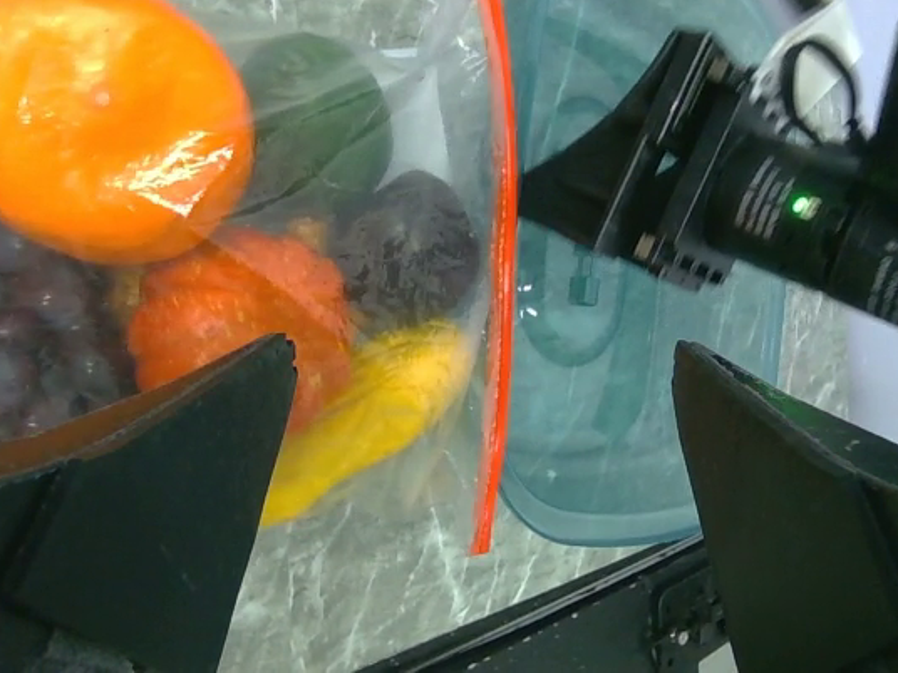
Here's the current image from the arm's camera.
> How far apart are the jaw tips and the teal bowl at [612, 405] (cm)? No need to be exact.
Approximately 33 centimeters.
